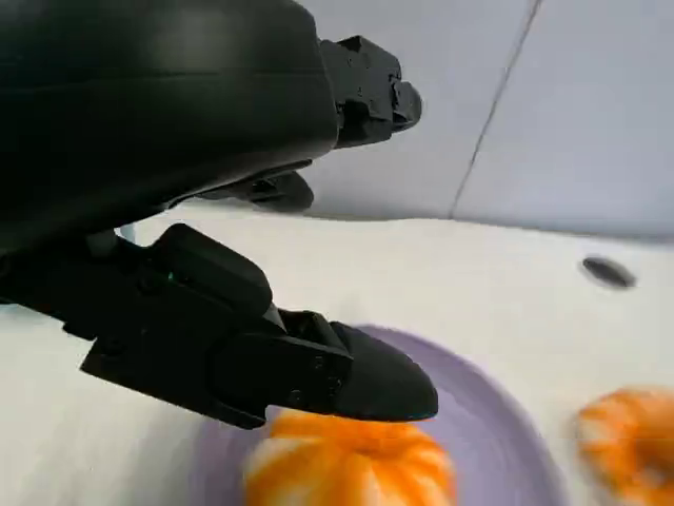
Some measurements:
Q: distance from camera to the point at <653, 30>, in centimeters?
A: It's roughly 41.8 cm from the lens.
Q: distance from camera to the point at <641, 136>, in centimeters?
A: It's roughly 48.8 cm from the lens.
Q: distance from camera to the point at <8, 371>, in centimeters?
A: It's roughly 25.5 cm from the lens.
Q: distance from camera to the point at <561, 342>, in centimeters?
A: It's roughly 36.3 cm from the lens.
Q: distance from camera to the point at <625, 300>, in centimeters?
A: It's roughly 43.9 cm from the lens.
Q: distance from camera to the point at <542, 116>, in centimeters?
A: It's roughly 46.4 cm from the lens.
